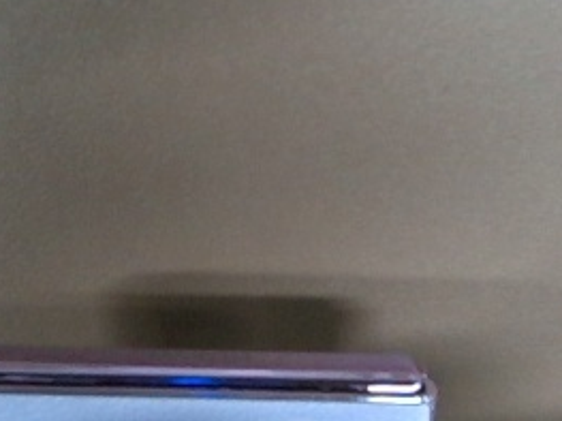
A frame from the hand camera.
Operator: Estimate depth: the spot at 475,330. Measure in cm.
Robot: 15.6 cm.
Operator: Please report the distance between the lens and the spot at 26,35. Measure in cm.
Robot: 13.3 cm.
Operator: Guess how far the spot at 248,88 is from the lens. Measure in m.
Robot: 0.137 m.
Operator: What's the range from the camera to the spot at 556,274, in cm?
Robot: 15.2 cm.
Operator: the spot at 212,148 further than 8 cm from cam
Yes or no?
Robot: Yes.
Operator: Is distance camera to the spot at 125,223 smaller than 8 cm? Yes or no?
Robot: No.
